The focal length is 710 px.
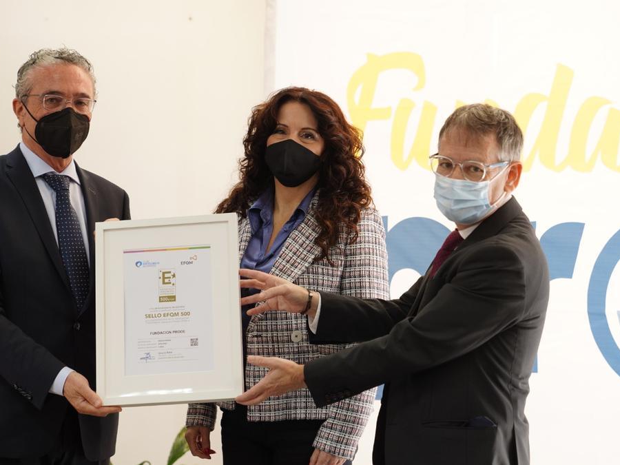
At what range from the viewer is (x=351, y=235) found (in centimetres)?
201

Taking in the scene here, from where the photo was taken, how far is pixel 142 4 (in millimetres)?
3454

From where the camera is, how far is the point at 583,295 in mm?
2976

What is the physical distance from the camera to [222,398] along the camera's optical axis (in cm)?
171

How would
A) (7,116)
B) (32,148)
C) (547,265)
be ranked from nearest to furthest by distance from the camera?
(547,265) < (32,148) < (7,116)

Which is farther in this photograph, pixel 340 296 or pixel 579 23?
pixel 579 23

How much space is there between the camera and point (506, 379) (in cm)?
153

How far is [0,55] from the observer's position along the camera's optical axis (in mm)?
3444

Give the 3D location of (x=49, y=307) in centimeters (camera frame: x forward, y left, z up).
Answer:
(175, 65, -19)

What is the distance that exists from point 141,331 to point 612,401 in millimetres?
2076

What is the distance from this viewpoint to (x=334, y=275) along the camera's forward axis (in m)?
2.00

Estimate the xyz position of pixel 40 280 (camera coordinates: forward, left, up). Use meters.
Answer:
(1.73, 0.66, -0.12)

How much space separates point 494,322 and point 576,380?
1670 mm

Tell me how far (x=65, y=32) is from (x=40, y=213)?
6.52ft

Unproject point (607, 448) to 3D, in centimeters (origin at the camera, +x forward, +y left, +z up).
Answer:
(294, -120, -87)

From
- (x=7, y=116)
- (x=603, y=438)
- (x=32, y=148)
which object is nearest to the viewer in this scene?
(x=32, y=148)

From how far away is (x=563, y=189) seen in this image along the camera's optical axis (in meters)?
3.00

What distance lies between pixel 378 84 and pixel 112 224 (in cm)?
166

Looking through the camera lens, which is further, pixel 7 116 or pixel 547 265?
pixel 7 116

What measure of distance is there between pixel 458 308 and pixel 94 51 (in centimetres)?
259

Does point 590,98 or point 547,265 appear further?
point 590,98

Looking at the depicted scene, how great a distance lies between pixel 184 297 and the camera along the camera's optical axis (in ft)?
5.81

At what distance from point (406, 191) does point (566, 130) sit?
0.70 meters
